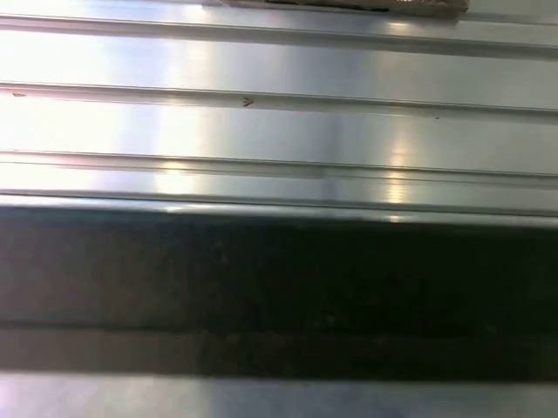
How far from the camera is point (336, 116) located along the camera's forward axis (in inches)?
7.94

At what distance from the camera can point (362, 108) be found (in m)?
0.204

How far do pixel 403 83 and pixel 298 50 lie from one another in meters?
0.065

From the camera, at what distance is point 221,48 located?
203mm

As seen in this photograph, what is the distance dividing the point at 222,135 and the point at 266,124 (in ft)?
0.084

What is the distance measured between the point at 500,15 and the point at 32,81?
0.921 feet

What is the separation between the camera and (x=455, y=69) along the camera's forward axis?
0.678 ft

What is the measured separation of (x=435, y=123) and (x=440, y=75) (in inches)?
1.20

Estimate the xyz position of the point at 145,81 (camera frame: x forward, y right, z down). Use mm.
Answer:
(200, -76, -76)

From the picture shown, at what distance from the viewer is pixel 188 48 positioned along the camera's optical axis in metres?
0.203

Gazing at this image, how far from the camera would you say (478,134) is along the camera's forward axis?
20.1 cm

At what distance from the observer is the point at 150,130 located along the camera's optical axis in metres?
0.196

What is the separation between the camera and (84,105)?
19.7 cm

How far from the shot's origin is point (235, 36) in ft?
0.671

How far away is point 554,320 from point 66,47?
29.7cm

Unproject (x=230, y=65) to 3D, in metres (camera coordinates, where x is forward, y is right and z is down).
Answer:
(0.203, -0.027, -0.087)

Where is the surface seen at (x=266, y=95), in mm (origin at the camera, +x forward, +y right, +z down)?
(202, -6, -69)

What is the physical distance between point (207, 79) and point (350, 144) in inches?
3.58
